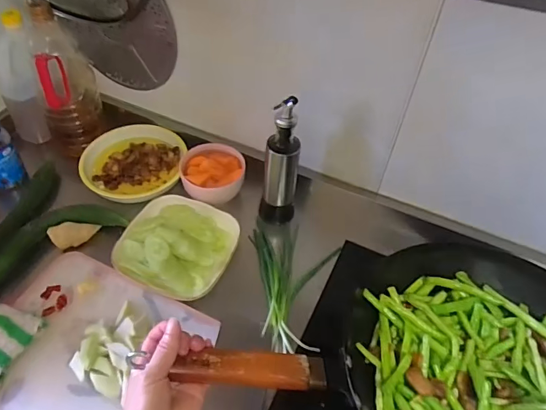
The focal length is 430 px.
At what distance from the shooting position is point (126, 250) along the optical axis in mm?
655

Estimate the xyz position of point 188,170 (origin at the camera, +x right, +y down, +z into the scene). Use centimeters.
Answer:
(-15.1, -6.1, 73.9)

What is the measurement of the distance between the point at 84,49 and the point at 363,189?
0.59 meters

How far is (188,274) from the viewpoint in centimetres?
65.4

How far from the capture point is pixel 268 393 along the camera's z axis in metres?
0.58

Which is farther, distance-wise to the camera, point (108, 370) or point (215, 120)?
point (215, 120)

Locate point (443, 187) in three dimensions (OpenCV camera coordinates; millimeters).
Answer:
(263, -29, 699)

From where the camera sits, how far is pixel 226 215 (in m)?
0.72

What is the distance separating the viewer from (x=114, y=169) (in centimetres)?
77.8

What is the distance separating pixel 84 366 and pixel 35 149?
0.52m

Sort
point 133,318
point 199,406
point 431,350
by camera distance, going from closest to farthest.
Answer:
1. point 199,406
2. point 431,350
3. point 133,318

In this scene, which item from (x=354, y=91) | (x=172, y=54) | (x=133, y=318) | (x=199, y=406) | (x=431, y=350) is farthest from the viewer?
(x=172, y=54)

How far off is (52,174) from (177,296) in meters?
0.37

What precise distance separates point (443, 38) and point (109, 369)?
1.959ft

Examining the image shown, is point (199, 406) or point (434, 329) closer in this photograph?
point (199, 406)

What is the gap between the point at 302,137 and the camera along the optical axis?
70.9cm

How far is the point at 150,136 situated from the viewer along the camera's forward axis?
852mm

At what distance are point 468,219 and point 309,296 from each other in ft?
0.93

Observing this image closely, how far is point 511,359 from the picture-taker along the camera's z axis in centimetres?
53.6

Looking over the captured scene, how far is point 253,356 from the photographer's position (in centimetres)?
42.1

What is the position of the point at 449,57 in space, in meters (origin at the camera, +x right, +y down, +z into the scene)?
(0.228, -0.193, 0.573)

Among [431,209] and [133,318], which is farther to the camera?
[431,209]

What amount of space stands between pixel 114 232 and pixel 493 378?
0.59m
